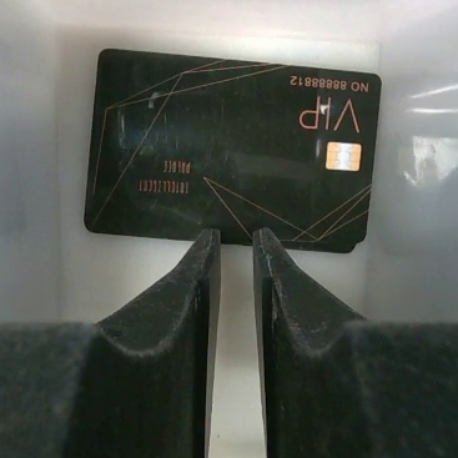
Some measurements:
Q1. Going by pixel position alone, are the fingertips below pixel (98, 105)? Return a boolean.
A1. true

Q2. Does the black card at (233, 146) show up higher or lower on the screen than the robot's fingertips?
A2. higher

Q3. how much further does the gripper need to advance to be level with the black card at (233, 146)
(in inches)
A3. roughly 0.9 in

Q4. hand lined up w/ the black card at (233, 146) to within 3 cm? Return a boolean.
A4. true

